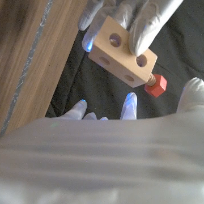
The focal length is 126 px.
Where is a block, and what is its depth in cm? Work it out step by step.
Pixel: (122, 52)
Endpoints: (97, 35), (150, 72)
Span in the image = sqrt((150 - 97)^2 + (72 - 35)^2) = 65 px
True span: about 5.6 cm
Distance from the camera = focal length * true span / span in the image = 126 * 5.6 / 65 = 10.9 cm
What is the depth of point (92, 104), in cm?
55.5
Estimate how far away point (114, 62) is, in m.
0.114
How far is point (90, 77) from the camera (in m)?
0.541
